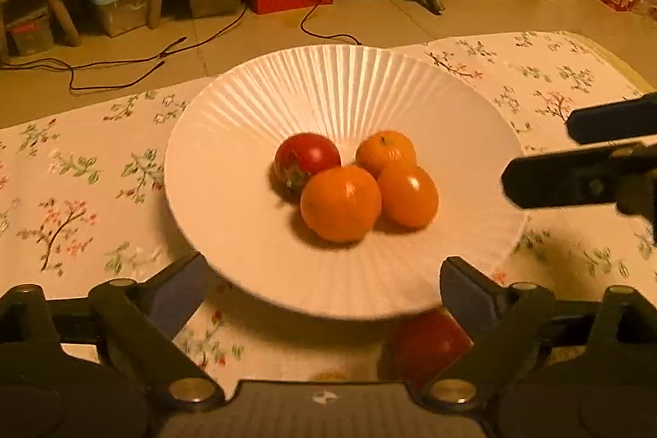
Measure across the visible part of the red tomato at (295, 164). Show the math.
Physical size ≈ 3.8 cm
Opposite edges: (277, 178), (330, 140)
Size in the image = √((330 − 277)² + (178 − 140)²) = 65 px
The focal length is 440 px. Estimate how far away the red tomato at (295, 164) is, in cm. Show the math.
Depth = focal length × physical size ÷ size in the image = 440 × 3.8 ÷ 65 = 25.7 cm
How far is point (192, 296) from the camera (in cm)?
12.4
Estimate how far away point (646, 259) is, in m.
0.236
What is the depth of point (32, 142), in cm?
29.0
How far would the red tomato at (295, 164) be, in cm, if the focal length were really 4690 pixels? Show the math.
Depth = focal length × physical size ÷ size in the image = 4690 × 3.8 ÷ 65 = 274.2 cm
